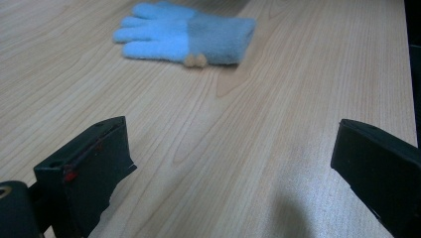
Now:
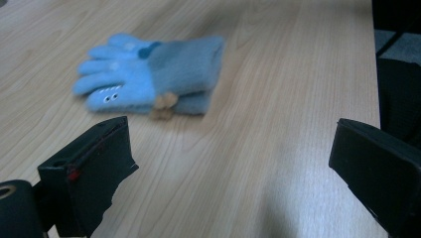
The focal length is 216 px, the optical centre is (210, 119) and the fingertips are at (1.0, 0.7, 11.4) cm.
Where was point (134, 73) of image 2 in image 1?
[172, 33]
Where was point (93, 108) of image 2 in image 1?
[129, 56]
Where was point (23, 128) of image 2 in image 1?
[60, 67]
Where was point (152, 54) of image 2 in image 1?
[192, 21]
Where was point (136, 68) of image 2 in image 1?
[175, 29]
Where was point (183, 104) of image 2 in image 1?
[217, 58]
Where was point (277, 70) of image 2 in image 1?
[308, 39]
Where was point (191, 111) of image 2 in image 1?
[225, 62]
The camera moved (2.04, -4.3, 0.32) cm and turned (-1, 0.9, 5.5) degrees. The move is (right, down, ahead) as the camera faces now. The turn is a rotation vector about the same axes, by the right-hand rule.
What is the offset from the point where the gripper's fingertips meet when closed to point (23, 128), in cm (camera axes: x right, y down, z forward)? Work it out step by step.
Same point in image 1: (60, 67)
Lens distortion: small
With the camera's turn undone = (60, 67) rotated by (1, -0.9, -5.5) degrees = (50, 77)
Parallax in y = 77 - 128 = -51 px
Pixels from centre = 77 - 119 = -42 px
Depth = (focal length · move down - pixels from centre · move ahead) / parallax = (216 · (-4.3) - (-42) · 0.32) / (-51) = (-928.8 - (-13.44)) / (-51) = -915.36 / (-51) = 17.9 cm
Right of the camera ≈ -15.7 cm
Down from the camera ≈ 0.8 cm
From the fingertips = (right, down, depth) - fingertips = (-15.7, 0.8, 17.9) - (1.0, 0.7, 11.4) = (-16.7, 0.1, 6.5) cm
Would closing now pinch that exact spot? no
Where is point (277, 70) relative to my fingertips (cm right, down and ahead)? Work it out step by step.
Same point in image 1: (308, 39)
Lens distortion: small
With the camera's turn undone = (308, 39) rotated by (1, -0.9, -5.5) degrees = (296, 26)
Parallax in y = 26 - 70 = -44 px
Pixels from centre = 26 - 119 = -93 px
Depth = (focal length · move down - pixels from centre · move ahead) / parallax = (216 · (-4.3) - (-93) · 0.32) / (-44) = (-928.8 - (-29.76)) / (-44) = -899.04 / (-44) = 20.4 cm
Right of the camera = (x - centre x) · depth / focal length = (277 - 210) · 20.4 / 216 = 6.3 cm
Down from the camera = (y - centre y) · depth / focal length = (70 - 119) · 20.4 / 216 = -4.6 cm
From the fingertips = (right, down, depth) - fingertips = (6.3, -4.6, 20.4) - (1.0, 0.7, 11.4) = (5.3, -5.3, 9.0) cm
Would closing now pinch that exact spot? no
